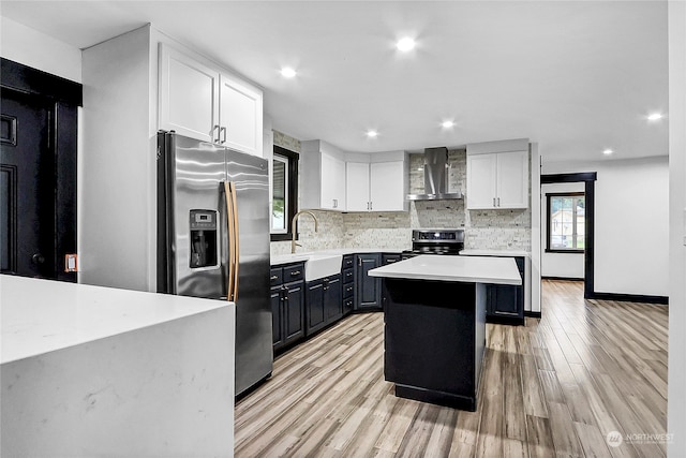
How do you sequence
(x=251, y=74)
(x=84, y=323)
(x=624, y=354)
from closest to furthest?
1. (x=84, y=323)
2. (x=251, y=74)
3. (x=624, y=354)

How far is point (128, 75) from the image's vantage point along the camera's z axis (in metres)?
2.27

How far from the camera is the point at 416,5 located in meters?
2.01

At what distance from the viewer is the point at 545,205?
8.62 m

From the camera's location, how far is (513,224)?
5254 millimetres

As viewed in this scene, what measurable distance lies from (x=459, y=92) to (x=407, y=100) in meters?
0.46

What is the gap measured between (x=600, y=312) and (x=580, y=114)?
313cm

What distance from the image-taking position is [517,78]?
2.93 metres

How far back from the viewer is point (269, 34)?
2.29 metres

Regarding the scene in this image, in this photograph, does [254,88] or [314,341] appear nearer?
[254,88]

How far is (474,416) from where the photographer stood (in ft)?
7.68

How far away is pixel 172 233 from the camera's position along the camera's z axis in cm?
216

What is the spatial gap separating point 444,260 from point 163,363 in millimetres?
3064

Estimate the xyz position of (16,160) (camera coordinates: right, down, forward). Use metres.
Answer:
(-1.92, -0.40, 2.17)

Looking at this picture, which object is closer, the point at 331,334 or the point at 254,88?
the point at 254,88

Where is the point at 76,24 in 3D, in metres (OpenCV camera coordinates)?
(-1.57, -1.20, 2.16)

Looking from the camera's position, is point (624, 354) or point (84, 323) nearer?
point (84, 323)

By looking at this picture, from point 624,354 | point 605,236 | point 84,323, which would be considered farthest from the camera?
point 605,236

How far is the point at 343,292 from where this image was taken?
15.6ft

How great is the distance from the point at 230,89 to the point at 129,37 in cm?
70

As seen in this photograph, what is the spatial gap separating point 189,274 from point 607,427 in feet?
8.82

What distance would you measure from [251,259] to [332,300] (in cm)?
191

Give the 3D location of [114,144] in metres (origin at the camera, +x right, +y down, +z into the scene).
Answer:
(-1.44, -0.53, 2.32)
